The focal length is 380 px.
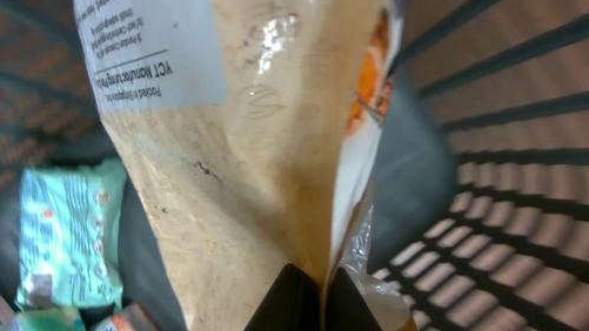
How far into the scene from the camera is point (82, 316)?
0.314 meters

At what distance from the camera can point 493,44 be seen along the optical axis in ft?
0.675

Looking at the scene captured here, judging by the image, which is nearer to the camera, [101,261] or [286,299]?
[286,299]

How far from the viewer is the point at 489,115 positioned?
24.9 cm

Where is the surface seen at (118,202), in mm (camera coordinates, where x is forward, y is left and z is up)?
(309, 139, -29)

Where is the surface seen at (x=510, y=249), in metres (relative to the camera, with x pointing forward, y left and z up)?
(0.237, -0.137, -0.053)

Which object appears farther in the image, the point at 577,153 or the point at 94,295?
the point at 94,295

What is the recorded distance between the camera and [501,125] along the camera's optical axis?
0.805ft

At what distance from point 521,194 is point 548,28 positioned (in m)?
0.124

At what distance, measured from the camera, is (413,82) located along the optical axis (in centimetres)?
31.0

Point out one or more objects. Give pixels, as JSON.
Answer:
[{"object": "label", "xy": [153, 19]}, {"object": "bag", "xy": [253, 114]}]

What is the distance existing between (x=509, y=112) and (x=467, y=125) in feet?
0.164

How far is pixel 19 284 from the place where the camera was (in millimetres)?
298

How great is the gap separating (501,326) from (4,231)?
14.10 inches

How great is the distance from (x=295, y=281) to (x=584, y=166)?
0.199 meters

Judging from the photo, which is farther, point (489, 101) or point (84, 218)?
point (84, 218)

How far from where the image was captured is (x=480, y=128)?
0.881ft

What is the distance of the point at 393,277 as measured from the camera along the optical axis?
11.61 inches
